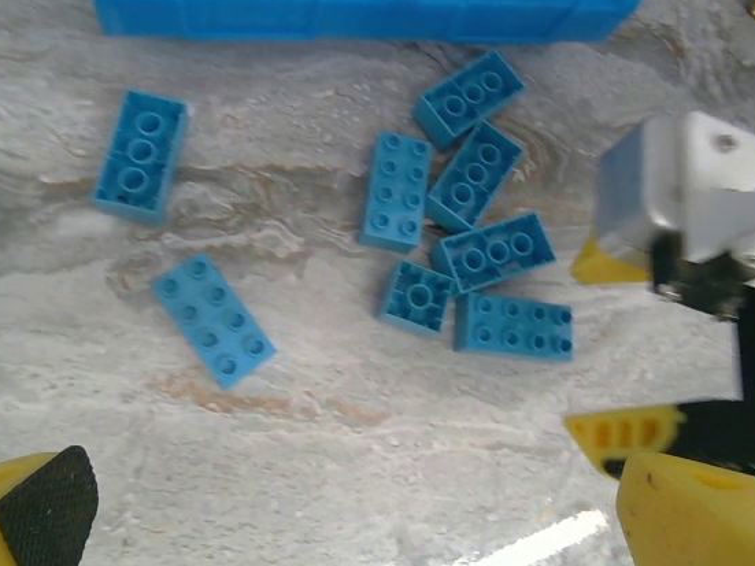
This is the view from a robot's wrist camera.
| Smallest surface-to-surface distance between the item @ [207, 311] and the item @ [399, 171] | 7.2 centimeters |
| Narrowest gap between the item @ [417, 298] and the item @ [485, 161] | 2.8 centimeters |
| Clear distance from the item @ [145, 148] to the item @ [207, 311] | 2.5 centimeters |
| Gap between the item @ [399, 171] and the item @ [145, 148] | 10.0 centimeters |
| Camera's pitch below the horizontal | 70° |
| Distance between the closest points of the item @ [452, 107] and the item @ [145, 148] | 13.0 centimeters |
